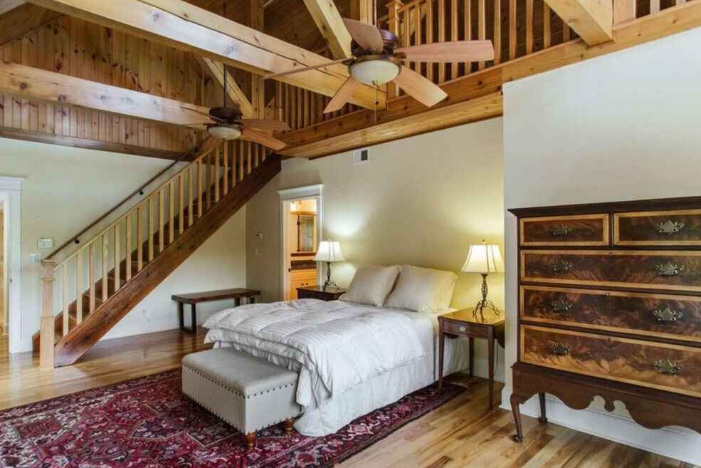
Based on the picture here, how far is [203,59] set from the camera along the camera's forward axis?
4.91m

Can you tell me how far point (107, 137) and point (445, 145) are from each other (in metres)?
4.52

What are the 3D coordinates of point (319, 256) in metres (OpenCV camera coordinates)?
(-0.41, 0.29, 5.45)

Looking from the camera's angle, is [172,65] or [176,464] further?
[172,65]

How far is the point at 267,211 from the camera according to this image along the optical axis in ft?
22.1

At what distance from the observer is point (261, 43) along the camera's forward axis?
123 inches

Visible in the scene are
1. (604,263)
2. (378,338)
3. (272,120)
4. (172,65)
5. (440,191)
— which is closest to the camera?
(604,263)

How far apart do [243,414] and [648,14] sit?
3.60m

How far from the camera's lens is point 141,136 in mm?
5906

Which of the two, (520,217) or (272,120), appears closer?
(520,217)

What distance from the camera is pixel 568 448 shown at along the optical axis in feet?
8.85

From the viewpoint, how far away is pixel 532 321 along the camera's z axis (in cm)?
262

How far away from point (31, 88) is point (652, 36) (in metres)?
4.57

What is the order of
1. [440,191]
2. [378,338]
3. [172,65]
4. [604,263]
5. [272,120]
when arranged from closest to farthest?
[604,263] < [378,338] < [272,120] < [440,191] < [172,65]

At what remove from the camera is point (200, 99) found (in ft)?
21.4

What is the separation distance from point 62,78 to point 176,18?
60.1 inches

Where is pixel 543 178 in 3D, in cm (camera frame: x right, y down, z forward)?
(144, -42, 314)

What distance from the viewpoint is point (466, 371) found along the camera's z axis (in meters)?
4.17

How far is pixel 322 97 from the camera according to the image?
16.8 feet

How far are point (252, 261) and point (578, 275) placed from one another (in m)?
5.47

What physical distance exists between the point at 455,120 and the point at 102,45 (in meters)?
4.87

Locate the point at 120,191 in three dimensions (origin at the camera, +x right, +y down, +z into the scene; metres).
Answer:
(-3.28, -0.61, 5.84)

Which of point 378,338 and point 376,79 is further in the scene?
point 378,338
